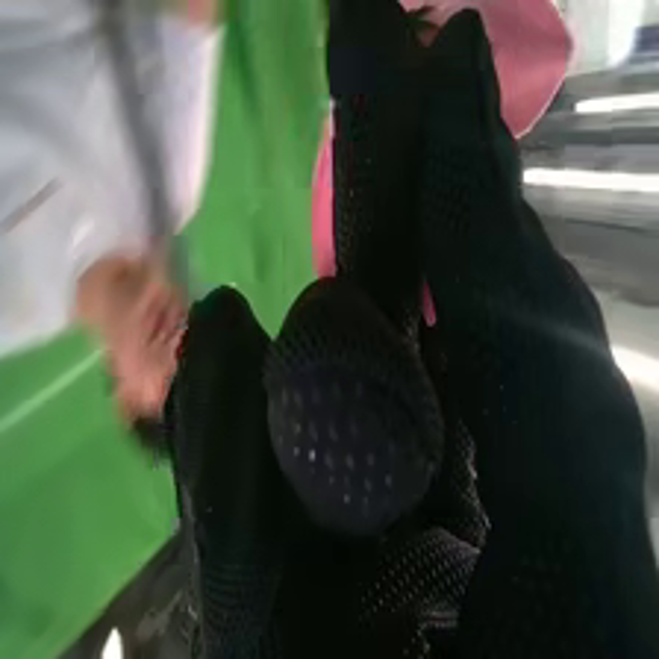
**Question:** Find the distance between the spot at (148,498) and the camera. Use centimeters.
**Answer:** 127.5 cm

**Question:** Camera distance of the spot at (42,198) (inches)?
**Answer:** 21.8 in

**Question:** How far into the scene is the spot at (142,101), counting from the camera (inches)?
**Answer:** 24.6 in

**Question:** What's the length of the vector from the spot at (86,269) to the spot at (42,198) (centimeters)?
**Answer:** 10.4 cm

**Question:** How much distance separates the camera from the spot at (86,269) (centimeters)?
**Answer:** 64.0 cm

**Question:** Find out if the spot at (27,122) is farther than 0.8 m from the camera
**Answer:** no

